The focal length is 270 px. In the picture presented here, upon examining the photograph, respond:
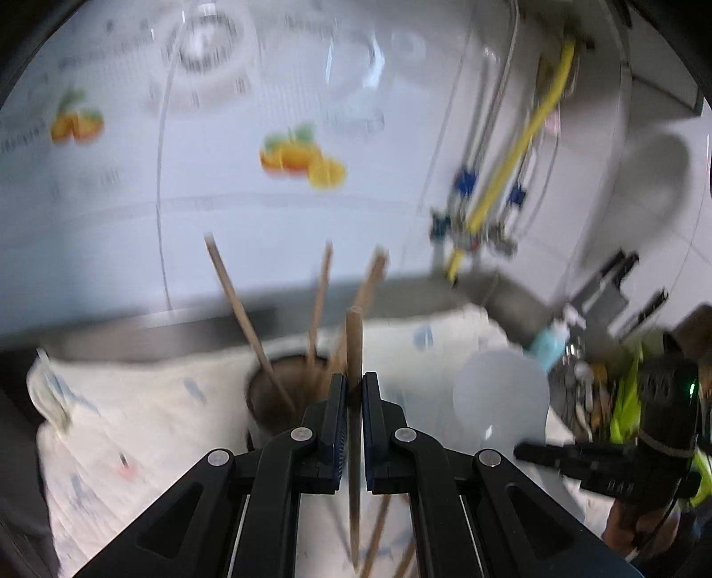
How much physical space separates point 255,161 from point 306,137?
0.058 meters

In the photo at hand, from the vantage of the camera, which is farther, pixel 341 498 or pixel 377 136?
pixel 377 136

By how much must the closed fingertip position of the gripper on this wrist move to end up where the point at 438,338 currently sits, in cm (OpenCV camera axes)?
(14.9, 1.9, 35.0)

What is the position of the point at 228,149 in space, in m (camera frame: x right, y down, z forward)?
(-0.120, -0.150, 0.206)

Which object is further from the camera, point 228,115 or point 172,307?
point 172,307

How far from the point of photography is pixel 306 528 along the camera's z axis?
7.97 inches

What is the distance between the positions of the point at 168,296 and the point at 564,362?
83.1cm

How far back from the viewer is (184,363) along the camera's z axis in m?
0.278

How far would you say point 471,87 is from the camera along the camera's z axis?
0.910 ft

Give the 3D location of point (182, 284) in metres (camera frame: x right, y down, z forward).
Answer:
(-0.194, -0.026, 0.260)

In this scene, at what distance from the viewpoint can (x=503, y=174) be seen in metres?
0.360

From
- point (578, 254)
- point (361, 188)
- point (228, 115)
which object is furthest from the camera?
point (578, 254)

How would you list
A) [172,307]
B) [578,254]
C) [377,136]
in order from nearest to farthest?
1. [172,307]
2. [377,136]
3. [578,254]

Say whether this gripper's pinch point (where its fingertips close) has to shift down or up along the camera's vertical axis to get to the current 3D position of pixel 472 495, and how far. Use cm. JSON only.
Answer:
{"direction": "down", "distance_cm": 2.1}

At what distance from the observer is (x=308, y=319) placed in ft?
1.164

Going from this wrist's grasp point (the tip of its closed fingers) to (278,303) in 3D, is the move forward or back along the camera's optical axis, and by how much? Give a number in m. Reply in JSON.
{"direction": "forward", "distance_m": 0.184}

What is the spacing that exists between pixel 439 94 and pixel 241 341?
41.1 centimetres

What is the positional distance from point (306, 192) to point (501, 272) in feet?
1.662

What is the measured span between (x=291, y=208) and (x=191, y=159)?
12.4 centimetres

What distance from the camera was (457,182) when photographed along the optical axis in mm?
373

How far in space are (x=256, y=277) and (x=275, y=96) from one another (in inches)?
8.10

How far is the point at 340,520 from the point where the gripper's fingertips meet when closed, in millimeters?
200

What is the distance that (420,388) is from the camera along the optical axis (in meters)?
0.394

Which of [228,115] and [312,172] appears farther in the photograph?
[312,172]

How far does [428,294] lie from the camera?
0.474 m

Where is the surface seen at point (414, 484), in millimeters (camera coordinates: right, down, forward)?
(17, 51, 66)

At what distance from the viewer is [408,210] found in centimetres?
36.9
